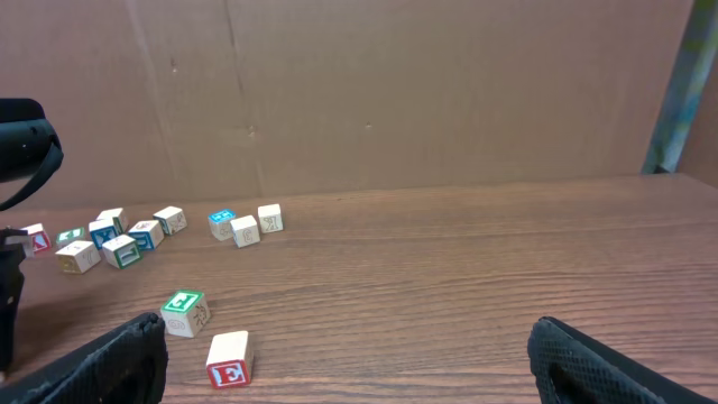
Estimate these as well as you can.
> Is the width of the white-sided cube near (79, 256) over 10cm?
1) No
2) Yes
1
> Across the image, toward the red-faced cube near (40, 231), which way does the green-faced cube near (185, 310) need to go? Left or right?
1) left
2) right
1
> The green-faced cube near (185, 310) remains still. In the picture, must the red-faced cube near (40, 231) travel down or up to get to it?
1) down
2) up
1
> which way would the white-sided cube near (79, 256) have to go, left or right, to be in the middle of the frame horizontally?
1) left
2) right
2
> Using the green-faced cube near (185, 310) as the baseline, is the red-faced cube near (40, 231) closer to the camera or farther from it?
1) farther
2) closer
1
